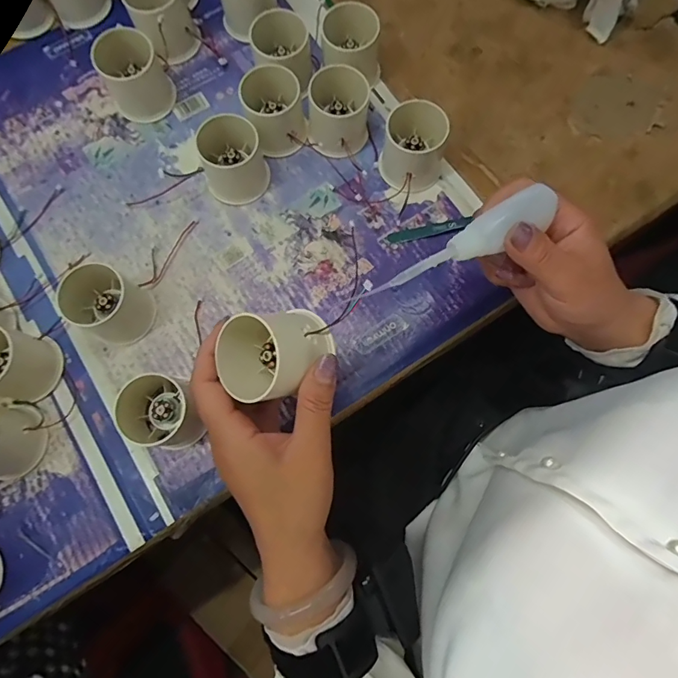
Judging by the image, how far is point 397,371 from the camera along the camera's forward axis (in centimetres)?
35.2

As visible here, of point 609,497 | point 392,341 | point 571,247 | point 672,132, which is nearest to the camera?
point 609,497

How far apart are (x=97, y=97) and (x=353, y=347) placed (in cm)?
34.0

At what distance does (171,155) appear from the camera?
39.7cm

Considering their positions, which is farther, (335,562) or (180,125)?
(180,125)

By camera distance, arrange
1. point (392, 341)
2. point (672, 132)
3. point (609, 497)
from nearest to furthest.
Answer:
point (609, 497) → point (392, 341) → point (672, 132)

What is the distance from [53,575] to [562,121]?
22.64 inches

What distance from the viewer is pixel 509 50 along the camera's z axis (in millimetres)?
418

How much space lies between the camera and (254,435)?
0.245 metres

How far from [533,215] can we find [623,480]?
5.78 inches

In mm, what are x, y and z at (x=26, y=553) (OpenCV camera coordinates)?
(-238, 163, 325)

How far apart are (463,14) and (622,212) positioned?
0.831 feet

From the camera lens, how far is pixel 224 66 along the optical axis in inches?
16.22

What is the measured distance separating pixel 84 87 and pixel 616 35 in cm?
51.9

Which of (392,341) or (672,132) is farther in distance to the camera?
(672,132)

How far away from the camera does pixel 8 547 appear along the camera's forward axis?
1.068 ft

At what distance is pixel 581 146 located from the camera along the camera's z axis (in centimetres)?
39.4

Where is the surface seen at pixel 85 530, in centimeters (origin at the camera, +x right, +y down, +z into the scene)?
(-19.4, 14.7, 32.7)

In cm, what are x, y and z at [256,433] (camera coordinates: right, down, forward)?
(-4.8, 5.5, 24.6)

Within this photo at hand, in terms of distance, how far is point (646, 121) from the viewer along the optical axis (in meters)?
0.398

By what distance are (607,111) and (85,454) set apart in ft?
1.815

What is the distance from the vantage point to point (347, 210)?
1.261 ft
